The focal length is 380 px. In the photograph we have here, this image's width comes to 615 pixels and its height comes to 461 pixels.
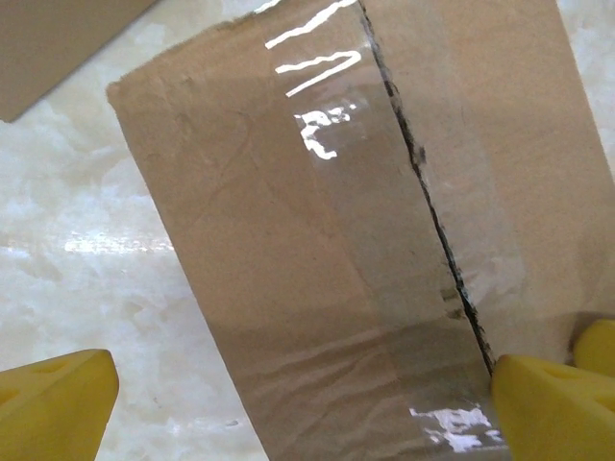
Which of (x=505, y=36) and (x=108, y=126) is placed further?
(x=108, y=126)

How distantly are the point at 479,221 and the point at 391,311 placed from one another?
0.124 ft

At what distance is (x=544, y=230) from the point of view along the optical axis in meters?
0.12

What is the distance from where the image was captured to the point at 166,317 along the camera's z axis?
0.26m

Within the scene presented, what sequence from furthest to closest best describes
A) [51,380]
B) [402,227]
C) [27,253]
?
[27,253]
[402,227]
[51,380]

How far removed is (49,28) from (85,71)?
4.7cm

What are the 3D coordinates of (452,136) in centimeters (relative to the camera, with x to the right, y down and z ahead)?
(4.3, -2.8, 10.8)

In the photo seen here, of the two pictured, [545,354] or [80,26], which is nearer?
[545,354]

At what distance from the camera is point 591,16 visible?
0.997ft

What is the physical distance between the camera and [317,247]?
10.6cm

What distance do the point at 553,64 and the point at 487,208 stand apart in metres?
0.05

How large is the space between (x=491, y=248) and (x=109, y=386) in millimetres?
112

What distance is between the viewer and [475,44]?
0.11m

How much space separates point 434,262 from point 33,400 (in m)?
0.10

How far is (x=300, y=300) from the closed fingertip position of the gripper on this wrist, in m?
0.02

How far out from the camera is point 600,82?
30.8 cm

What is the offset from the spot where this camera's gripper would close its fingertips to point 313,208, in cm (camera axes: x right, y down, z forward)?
(0.3, -4.1, 1.1)

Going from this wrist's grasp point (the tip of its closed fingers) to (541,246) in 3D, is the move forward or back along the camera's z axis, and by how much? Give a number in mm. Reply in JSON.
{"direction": "forward", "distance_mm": 23}

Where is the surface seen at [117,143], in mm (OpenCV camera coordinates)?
(-124, -61, 254)

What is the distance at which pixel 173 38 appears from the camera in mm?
256

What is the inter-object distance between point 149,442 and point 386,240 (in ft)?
0.83

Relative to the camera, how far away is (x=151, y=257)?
260 millimetres

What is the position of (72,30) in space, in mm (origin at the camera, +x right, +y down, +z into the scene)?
(-131, -116, 214)

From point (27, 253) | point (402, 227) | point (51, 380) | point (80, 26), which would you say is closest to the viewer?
point (51, 380)

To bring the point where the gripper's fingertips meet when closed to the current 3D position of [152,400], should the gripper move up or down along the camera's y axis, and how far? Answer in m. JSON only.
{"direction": "down", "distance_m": 0.083}

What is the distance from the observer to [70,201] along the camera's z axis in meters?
0.25

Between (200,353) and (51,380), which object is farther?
(200,353)
